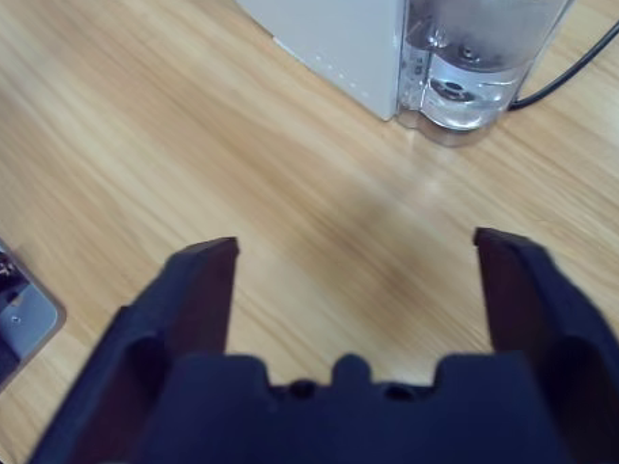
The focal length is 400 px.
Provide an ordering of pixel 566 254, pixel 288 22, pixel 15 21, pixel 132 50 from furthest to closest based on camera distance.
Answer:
1. pixel 15 21
2. pixel 132 50
3. pixel 288 22
4. pixel 566 254

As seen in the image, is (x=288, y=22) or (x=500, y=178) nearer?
(x=500, y=178)

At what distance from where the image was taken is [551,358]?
7.4 cm

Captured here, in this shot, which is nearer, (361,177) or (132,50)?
(361,177)

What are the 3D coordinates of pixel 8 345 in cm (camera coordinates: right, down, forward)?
(-21.7, 8.2, 30.6)

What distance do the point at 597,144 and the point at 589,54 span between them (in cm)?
7.5

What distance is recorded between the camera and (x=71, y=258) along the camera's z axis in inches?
12.90

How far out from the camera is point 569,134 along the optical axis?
29.4cm

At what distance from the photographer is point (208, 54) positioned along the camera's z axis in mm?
363

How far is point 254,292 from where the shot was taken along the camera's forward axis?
11.71 inches

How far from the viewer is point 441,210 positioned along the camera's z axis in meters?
0.293

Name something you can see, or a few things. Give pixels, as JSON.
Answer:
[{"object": "water tank", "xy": [501, 11]}]

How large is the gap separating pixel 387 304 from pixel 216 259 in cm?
19.3

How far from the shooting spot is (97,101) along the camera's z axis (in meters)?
0.366

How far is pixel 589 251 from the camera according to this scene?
267 mm

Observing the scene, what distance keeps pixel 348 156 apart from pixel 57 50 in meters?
0.280

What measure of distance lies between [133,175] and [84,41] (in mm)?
144

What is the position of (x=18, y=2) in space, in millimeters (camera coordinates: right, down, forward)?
(-272, -216, 413)
